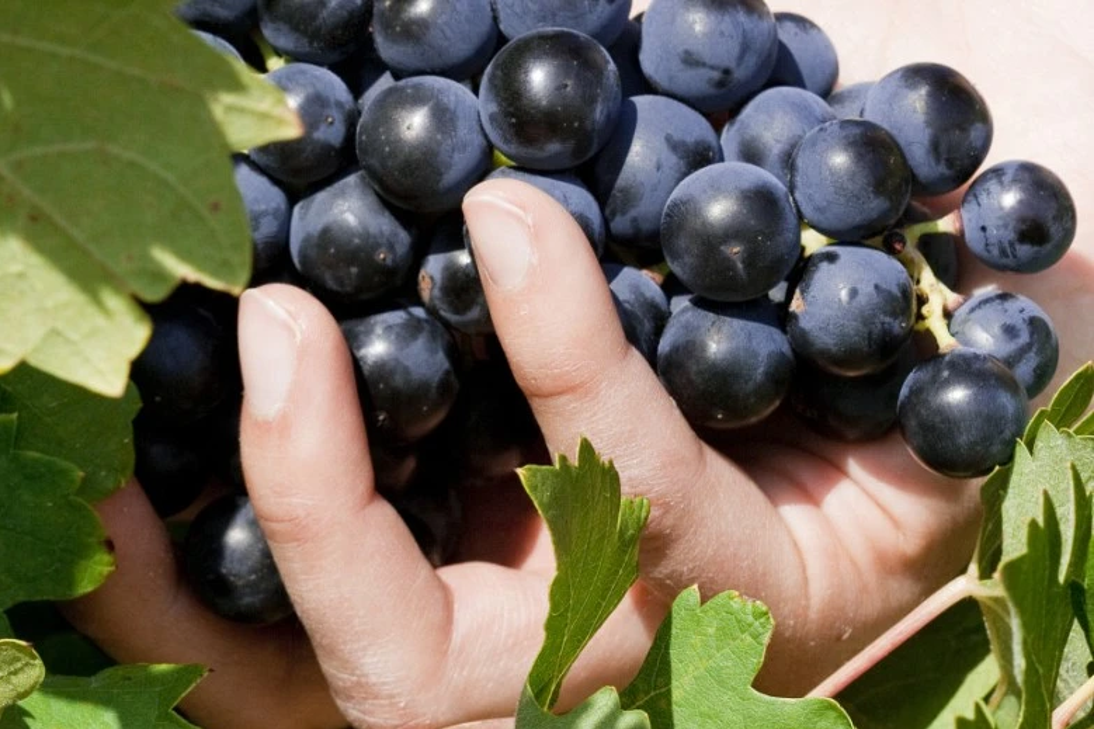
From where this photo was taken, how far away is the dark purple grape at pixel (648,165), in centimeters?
19.7 centimeters
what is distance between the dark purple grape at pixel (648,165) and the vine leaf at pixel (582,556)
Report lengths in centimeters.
4.4 centimeters
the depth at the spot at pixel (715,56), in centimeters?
19.9 centimeters
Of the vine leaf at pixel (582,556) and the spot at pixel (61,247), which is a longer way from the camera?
the vine leaf at pixel (582,556)
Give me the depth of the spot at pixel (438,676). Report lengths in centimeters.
20.6 centimeters
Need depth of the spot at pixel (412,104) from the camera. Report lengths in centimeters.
19.0 centimeters
